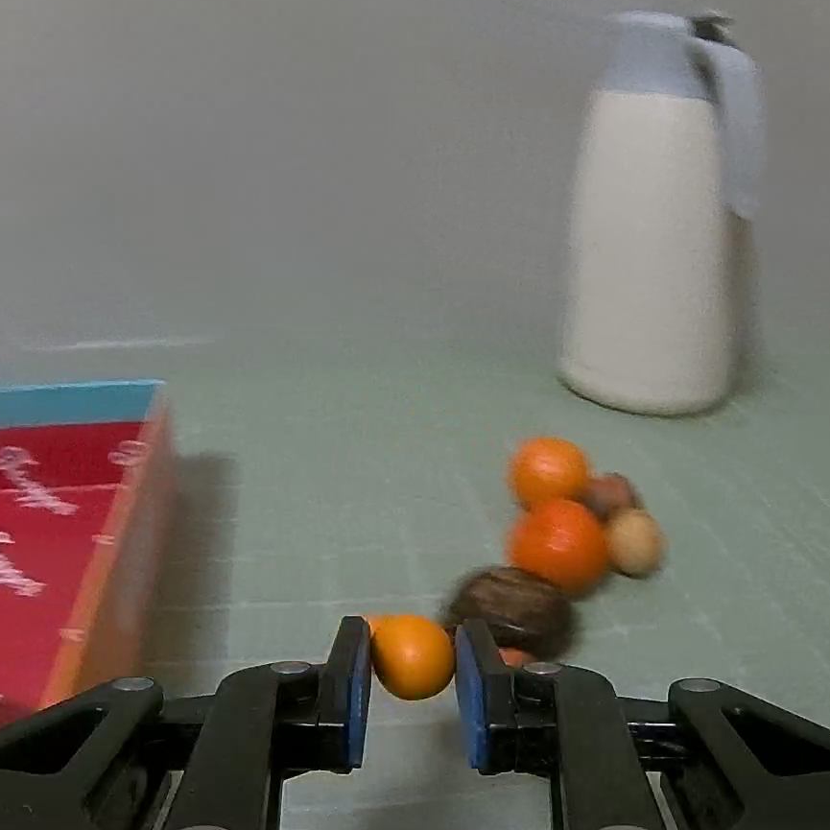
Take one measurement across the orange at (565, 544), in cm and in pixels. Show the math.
Real size ≈ 3.9 cm
Endpoints: (518, 520), (607, 566)
Size in pixels = √((607 − 518)² + (566 − 520)²) = 100 px
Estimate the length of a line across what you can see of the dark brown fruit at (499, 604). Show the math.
Real size ≈ 4.3 cm
Endpoints: (455, 591), (572, 626)
Size in pixels = √((572 − 455)² + (626 − 591)²) = 122 px
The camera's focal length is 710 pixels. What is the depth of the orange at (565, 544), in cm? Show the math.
Distance from the camera = focal length × real size / size in pixels = 710 × 3.9 / 100 = 27.7 cm
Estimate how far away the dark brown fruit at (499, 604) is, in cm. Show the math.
Distance from the camera = focal length × real size / size in pixels = 710 × 4.3 / 122 = 25.0 cm
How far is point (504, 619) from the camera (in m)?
0.23
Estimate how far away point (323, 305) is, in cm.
52.8
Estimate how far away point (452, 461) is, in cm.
39.2
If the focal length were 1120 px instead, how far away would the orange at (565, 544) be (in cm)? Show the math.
Distance from the camera = focal length × real size / size in pixels = 1120 × 3.9 / 100 = 43.7 cm
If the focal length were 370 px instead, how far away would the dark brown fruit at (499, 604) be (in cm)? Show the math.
Distance from the camera = focal length × real size / size in pixels = 370 × 4.3 / 122 = 13.0 cm
